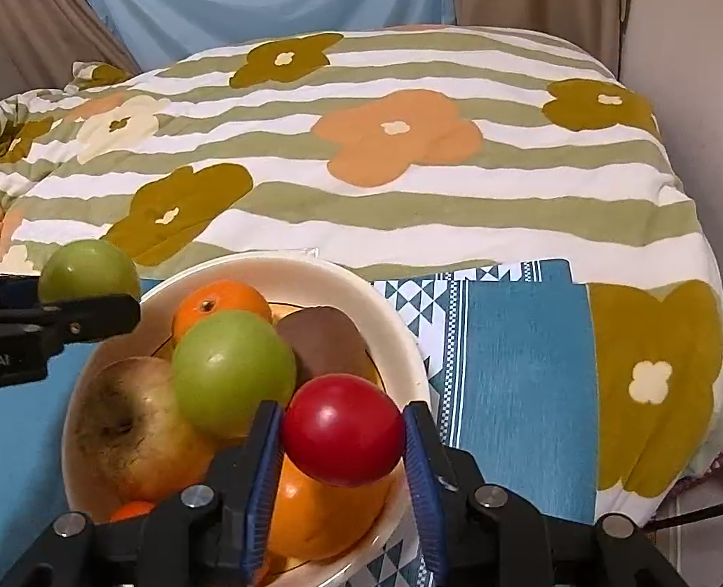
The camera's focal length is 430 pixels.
Operator: Taking depth into account, what's the distance between the spot at pixel (209, 398) and the spot at pixel (664, 123)? A rough figure will do. Reply in plain English.
Robot: It's about 1105 millimetres.
Operator: Is the spot at pixel (209, 398) nearer than 300 millimetres to the camera or not?
Robot: yep
Operator: Work out how far the spot at pixel (365, 315) is from the camera's viewpoint. A rough figure will do. Reply in plain English.
Robot: Estimated at 223 millimetres.
Operator: Roughly how far is the spot at pixel (671, 94) from the spot at pixel (365, 315) in the actual scene? A rough figure will do. Reply in plain English.
Robot: 997 millimetres or so.
Operator: how far is it the spot at pixel (41, 487) to the spot at pixel (153, 143)
A rough figure will do. Reply in plain English.
Robot: Estimated: 820 millimetres.
